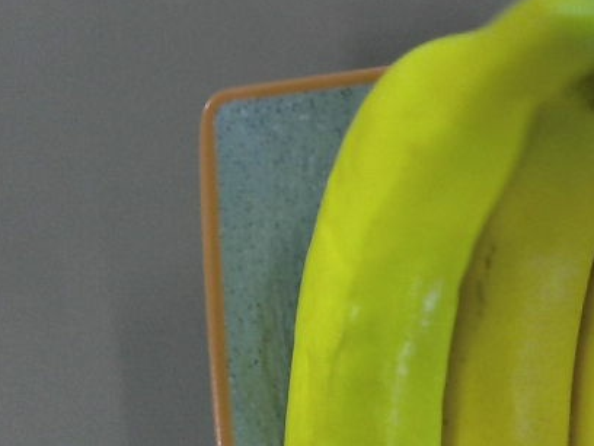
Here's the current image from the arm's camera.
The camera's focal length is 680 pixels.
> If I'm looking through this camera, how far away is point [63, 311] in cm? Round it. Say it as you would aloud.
Twenty-five centimetres.
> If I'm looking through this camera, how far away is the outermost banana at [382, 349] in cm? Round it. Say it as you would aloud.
Fourteen centimetres.
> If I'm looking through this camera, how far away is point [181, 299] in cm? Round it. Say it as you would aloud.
Twenty-five centimetres.
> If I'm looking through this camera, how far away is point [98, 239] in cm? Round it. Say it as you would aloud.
Twenty-five centimetres.
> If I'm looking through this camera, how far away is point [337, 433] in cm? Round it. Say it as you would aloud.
Fourteen centimetres.
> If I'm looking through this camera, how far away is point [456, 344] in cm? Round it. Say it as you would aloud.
Sixteen centimetres.
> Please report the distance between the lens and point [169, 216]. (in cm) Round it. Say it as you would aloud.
Twenty-five centimetres.
